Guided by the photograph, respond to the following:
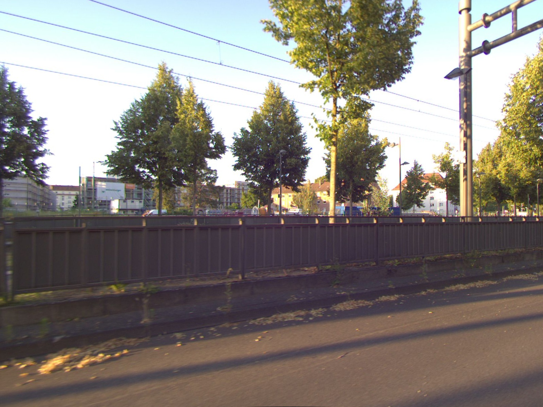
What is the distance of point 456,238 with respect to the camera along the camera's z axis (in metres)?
7.77

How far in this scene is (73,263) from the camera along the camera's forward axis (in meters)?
4.29

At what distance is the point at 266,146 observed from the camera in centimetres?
2866

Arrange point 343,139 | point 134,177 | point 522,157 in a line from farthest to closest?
point 134,177
point 343,139
point 522,157

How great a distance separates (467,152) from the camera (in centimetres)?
904

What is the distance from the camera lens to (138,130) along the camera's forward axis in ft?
93.3

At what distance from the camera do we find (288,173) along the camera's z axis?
98.7 ft

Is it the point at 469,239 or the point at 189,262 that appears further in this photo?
the point at 469,239

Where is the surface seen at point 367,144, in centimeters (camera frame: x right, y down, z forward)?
(610, -362, 2097)

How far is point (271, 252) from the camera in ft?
18.1

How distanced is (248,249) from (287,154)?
81.3ft

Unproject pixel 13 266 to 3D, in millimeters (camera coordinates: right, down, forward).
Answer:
(-2978, 697, 4042)

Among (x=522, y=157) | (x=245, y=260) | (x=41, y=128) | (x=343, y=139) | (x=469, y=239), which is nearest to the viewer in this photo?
(x=245, y=260)

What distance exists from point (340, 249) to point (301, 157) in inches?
994

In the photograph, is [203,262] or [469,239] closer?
[203,262]

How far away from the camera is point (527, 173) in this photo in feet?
96.0

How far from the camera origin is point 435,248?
741cm

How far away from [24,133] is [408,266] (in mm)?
25023

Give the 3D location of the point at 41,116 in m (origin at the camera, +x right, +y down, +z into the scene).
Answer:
(-15.33, -5.61, 23.36)

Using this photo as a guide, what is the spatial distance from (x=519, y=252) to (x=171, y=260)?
9.17m

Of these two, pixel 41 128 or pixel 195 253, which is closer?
pixel 195 253

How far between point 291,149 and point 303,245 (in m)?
23.9

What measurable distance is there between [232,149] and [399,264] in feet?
84.0
